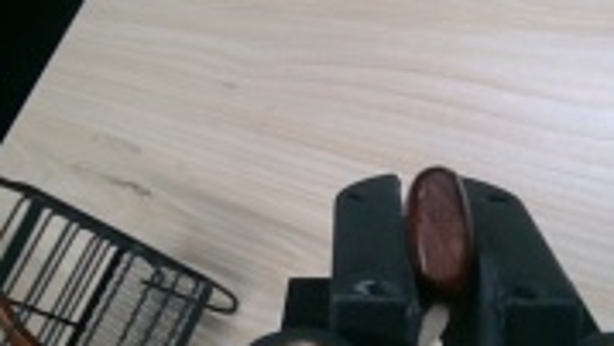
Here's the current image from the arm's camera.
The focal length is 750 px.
[request] Find the distance between pixel x=557, y=155 and the camera. In mm, please.
[reply] 316 millimeters
[request] Pixel x=564, y=121 closer than pixel x=416, y=94?
[reply] Yes
[request] Check whether the distance from the camera to pixel x=101, y=258 exceeds 1000 millimeters.
[reply] No
